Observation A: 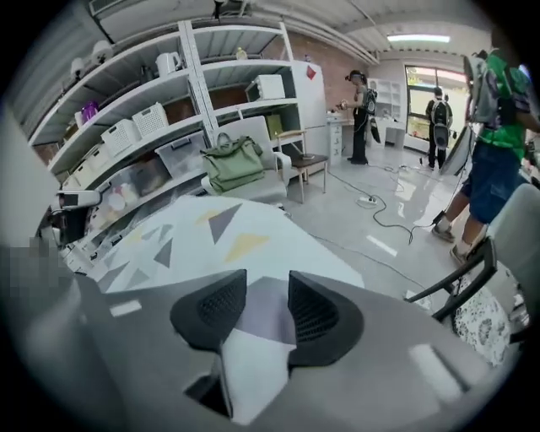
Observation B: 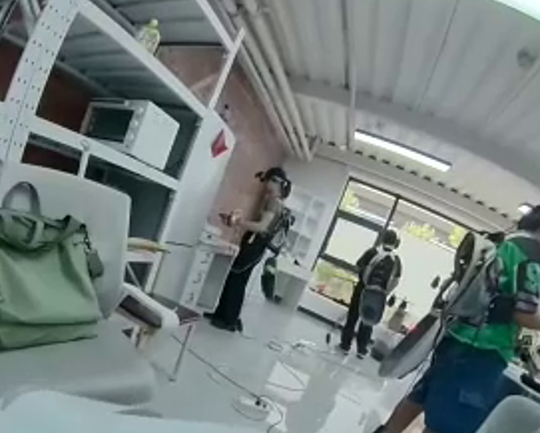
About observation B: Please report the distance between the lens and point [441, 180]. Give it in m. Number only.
4.63
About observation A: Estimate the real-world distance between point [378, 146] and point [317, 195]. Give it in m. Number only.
2.95
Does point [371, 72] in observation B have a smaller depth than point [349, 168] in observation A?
No
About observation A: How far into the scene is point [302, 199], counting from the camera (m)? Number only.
1.31
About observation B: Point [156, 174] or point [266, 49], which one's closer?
point [156, 174]
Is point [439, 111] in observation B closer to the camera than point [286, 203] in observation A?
No
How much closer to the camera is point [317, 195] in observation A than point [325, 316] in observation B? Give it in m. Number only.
3.70
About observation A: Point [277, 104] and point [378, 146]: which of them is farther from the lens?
point [378, 146]
